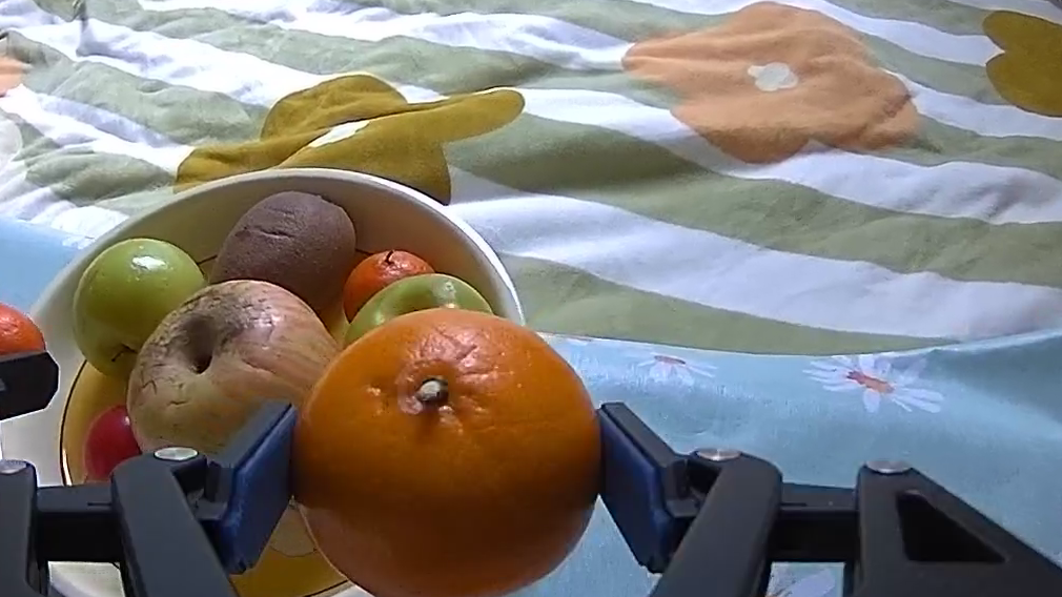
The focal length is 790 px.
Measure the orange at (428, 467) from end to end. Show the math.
True size: about 5.0 cm
Edge pixels: (309, 527), (584, 389)
Size in the image = sqrt((584 - 309)^2 + (527 - 389)^2) = 308 px
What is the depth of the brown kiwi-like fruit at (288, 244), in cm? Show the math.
True size: about 4.9 cm
Edge pixels: (232, 229), (352, 263)
Size in the image = sqrt((352 - 232)^2 + (263 - 229)^2) = 125 px
Distance from the camera = focal length * true size / size in the image = 790 * 4.9 / 125 = 31.0 cm
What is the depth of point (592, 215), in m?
0.59
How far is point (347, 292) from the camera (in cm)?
29.3
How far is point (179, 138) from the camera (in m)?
0.74
